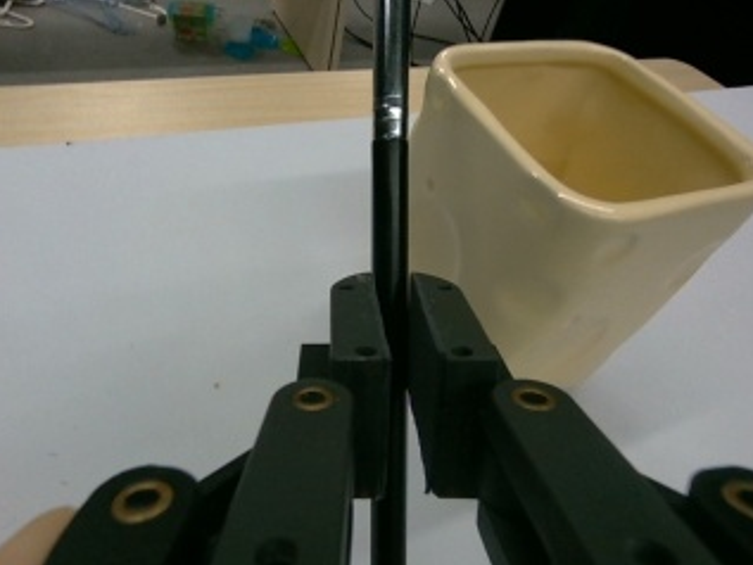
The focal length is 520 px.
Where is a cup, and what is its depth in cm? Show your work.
Location: (661, 179)
Endpoints: (435, 61), (670, 296)
Apparent size = √((670 - 435)² + (296 - 61)²) = 332 px
Actual size ≈ 10.1 cm
Depth = focal length · actual size / apparent size = 520 · 10.1 / 332 = 15.8 cm
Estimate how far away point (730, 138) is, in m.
0.149
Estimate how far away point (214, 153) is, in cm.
27.9
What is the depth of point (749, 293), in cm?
27.9
